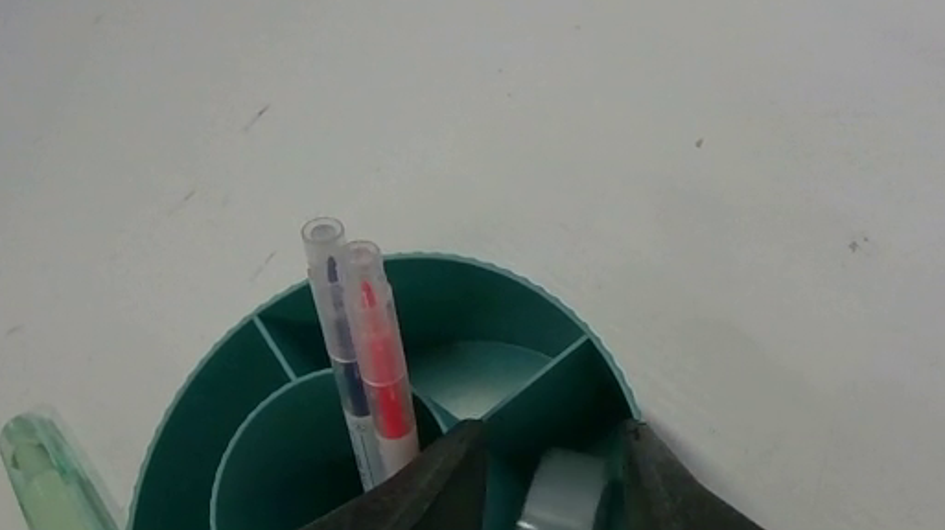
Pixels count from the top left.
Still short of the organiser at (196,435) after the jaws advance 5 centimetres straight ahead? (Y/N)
N
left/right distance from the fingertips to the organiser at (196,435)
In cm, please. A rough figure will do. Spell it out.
left eleven centimetres
